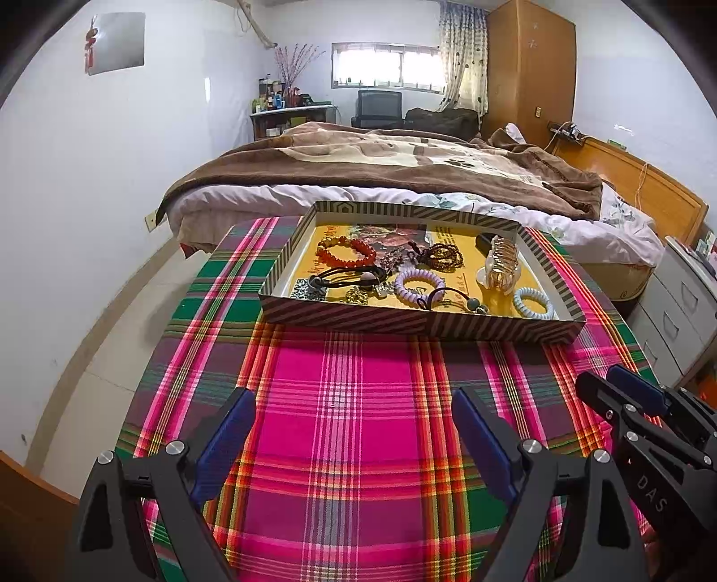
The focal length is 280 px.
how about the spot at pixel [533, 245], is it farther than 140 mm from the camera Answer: Yes
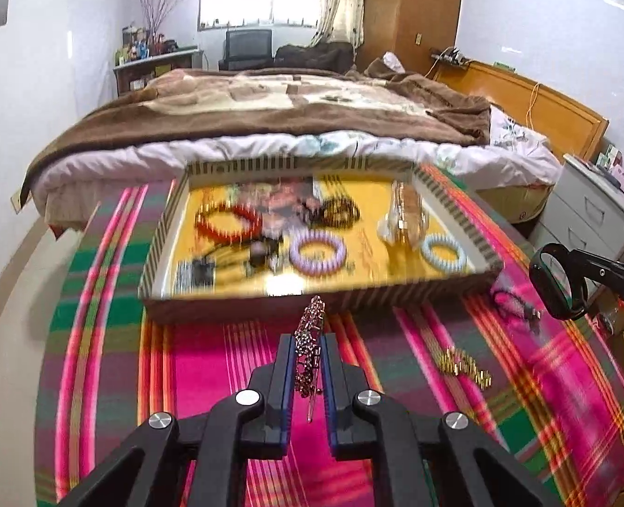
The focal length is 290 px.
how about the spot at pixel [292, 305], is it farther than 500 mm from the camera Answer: No
